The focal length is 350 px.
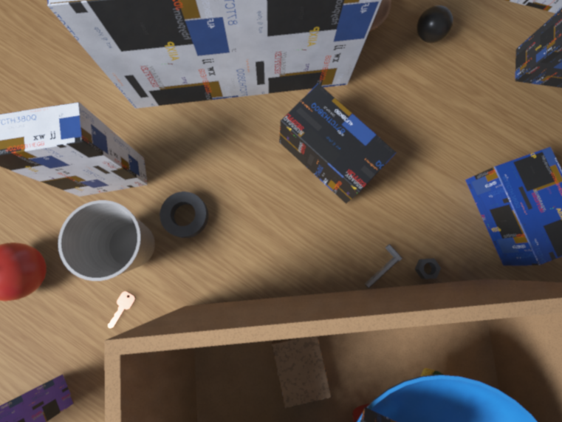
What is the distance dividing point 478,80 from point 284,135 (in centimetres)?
30.9

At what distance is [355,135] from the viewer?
0.414 metres

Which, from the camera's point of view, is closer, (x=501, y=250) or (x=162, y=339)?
(x=162, y=339)

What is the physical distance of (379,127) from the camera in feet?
1.631

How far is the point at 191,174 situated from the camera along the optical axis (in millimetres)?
479

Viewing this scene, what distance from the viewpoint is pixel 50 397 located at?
0.396 meters

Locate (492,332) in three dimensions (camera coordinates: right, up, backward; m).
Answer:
(0.271, -0.156, -0.446)

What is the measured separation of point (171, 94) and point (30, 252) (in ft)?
0.852

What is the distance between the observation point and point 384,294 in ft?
1.235

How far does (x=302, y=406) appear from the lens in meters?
0.431

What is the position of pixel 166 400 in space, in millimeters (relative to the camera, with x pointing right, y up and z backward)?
(-104, -172, -318)

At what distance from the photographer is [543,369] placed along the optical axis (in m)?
0.363

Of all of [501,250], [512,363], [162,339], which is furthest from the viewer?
[501,250]

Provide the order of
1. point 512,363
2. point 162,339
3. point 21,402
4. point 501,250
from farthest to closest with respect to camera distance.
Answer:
point 501,250
point 512,363
point 21,402
point 162,339

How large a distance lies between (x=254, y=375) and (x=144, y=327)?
208mm

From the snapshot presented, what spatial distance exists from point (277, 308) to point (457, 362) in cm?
27.5

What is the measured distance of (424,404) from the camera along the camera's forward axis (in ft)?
1.134

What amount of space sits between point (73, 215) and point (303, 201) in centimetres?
27.3

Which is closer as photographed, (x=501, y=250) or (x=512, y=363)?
(x=512, y=363)

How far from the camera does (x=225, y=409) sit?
1.406 feet

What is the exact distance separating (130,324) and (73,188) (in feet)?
0.603

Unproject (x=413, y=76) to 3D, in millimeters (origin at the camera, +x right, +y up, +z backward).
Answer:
(193, 197, -511)

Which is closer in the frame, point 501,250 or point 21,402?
point 21,402
